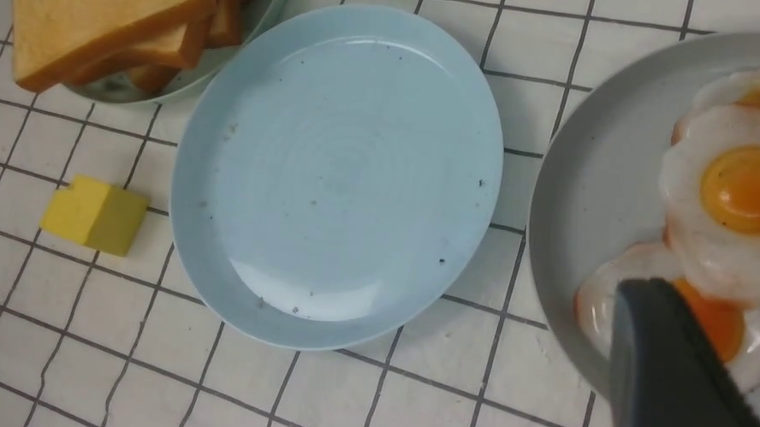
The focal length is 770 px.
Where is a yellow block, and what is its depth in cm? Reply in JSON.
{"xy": [93, 214], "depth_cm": 42.6}
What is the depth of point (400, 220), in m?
0.402
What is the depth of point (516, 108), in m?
0.403
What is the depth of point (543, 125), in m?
0.395
